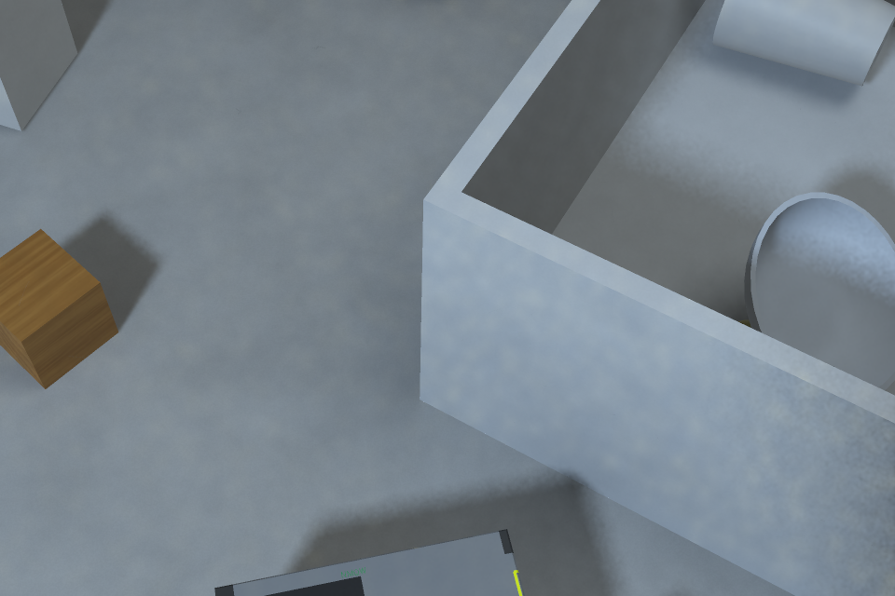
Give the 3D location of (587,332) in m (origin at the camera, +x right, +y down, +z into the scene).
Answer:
(0.058, 0.014, 0.510)

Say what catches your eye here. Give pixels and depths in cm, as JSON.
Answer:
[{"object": "cube", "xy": [50, 309], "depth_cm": 60.9}]

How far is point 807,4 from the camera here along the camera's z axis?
0.720m

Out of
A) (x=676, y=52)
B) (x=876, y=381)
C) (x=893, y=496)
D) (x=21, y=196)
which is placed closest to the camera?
(x=893, y=496)

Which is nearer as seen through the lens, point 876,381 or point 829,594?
point 829,594

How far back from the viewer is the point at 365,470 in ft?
2.030

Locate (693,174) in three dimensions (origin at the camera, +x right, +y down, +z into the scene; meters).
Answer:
(0.144, -0.072, 0.725)

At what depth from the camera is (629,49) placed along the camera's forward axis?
2.187ft

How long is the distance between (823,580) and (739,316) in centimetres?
16.1

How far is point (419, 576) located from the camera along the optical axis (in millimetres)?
509

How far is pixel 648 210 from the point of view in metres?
0.709

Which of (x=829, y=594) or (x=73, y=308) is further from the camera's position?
(x=73, y=308)

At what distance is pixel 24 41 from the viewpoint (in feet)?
2.311

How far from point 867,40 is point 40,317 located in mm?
483

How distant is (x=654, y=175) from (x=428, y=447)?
0.220m

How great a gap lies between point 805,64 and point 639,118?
0.340 ft

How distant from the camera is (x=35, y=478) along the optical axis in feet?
2.007

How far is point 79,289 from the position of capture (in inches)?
24.25
